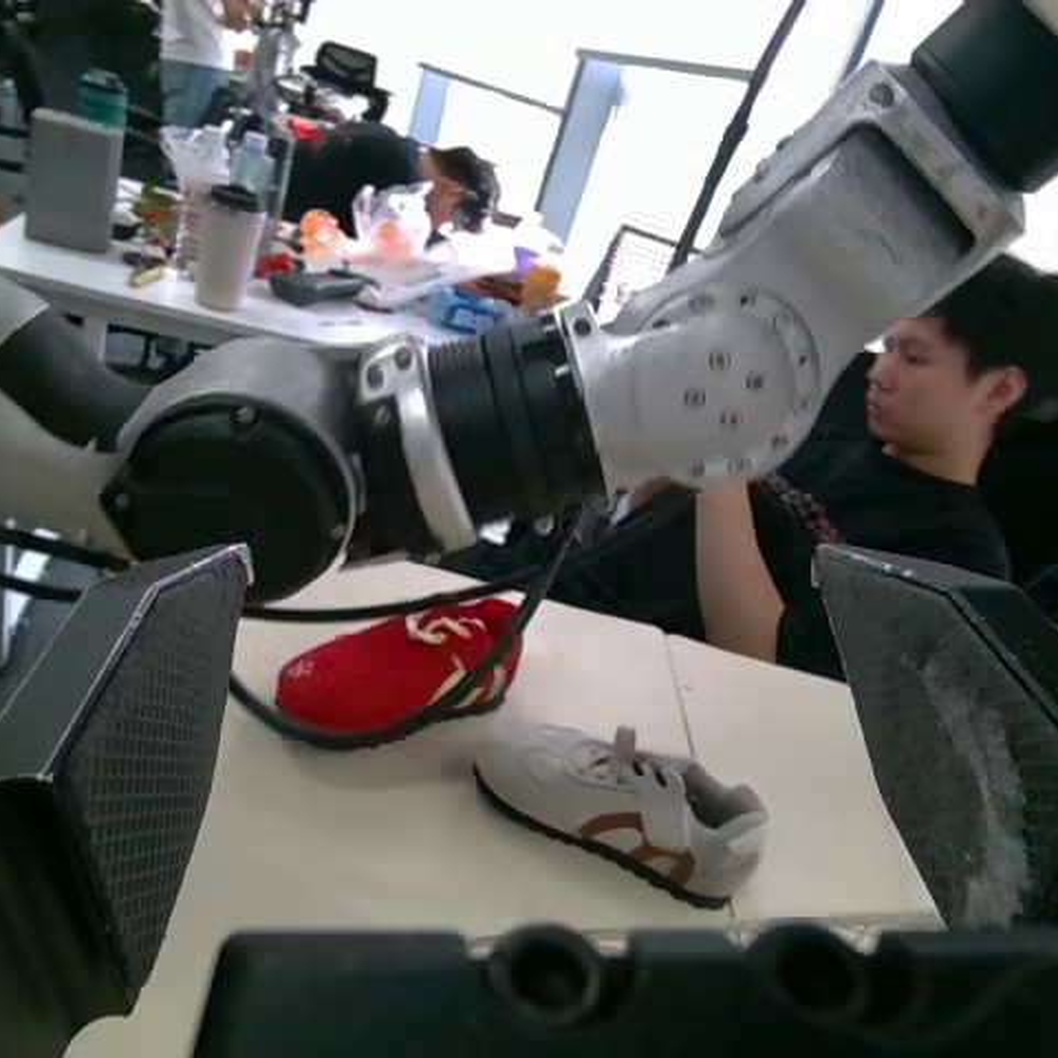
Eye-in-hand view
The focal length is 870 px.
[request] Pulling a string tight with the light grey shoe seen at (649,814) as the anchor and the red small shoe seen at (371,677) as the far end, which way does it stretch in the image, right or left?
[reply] left
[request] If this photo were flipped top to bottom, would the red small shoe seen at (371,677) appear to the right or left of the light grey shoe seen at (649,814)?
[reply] left
